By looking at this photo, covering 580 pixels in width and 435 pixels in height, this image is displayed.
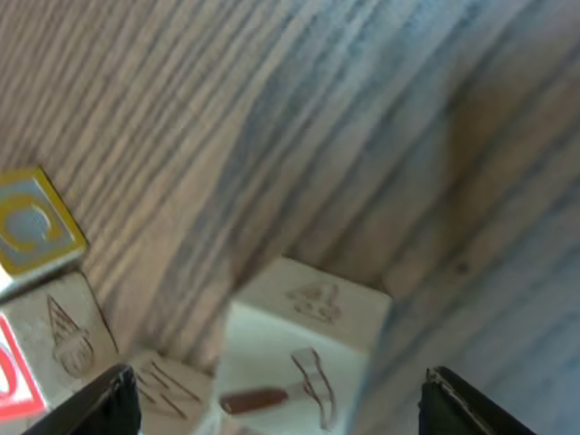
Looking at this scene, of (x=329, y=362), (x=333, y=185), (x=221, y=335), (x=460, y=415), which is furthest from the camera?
(x=221, y=335)

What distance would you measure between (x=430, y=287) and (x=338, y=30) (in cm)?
6.3

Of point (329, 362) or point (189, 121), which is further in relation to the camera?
point (189, 121)

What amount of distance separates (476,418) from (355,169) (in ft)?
0.205

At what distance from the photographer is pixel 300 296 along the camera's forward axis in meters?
0.112

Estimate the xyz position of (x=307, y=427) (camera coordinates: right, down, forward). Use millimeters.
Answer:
(4, 44, 106)

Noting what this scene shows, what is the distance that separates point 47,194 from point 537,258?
0.432 ft

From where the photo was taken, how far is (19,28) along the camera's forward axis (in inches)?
5.57

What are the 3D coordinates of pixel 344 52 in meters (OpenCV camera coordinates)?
(0.012, -0.037, 0.113)

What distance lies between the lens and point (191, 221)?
0.453ft

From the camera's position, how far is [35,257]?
136mm

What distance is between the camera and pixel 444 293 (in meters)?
0.120

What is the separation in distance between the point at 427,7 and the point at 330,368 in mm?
77

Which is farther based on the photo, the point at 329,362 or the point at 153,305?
the point at 153,305

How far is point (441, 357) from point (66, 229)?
0.110m

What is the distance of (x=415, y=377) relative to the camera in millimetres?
128

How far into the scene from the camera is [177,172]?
0.136 m

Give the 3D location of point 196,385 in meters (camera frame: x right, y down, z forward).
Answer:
(-0.027, 0.048, 0.145)

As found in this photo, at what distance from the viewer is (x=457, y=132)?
0.361ft

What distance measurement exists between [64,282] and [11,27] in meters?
0.076

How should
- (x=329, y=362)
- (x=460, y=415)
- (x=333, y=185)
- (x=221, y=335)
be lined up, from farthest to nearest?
1. (x=221, y=335)
2. (x=333, y=185)
3. (x=329, y=362)
4. (x=460, y=415)

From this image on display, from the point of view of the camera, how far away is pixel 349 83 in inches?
4.52

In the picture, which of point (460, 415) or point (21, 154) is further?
point (21, 154)
